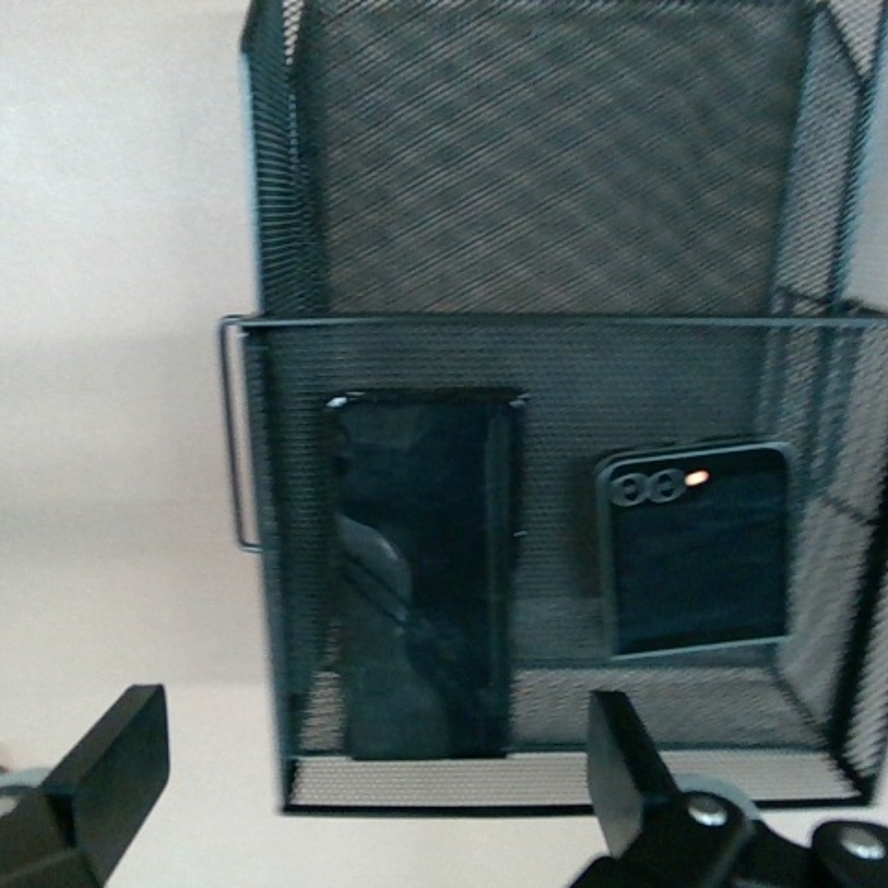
Q1. Would lifting the small squarish black phone located at [700, 550] straight up in the picture leave it on the left side of the image?
1: no
2: yes
A1. 1

Q2. Suppose a detector swapped the horizontal pixel positions of the long slim black phone located at [422, 574] and the small squarish black phone located at [700, 550], with x growing rightward. Would the x-value it gives the small squarish black phone located at [700, 550] be too small or too large?
1: too small
2: too large
A2. 1

